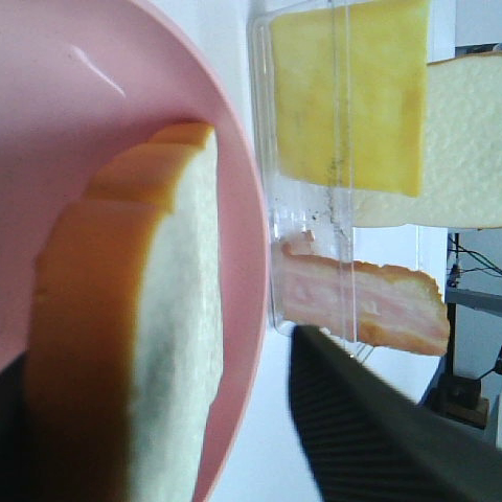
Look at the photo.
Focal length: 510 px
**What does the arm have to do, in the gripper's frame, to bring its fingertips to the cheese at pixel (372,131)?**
8.6 centimeters to the right, 3.2 centimeters up and 12.3 centimeters forward

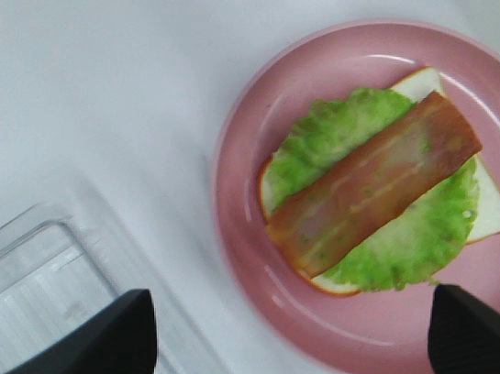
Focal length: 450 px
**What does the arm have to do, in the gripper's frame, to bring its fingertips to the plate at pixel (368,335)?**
4.7 centimeters to the right, 9.9 centimeters down and 12.3 centimeters forward

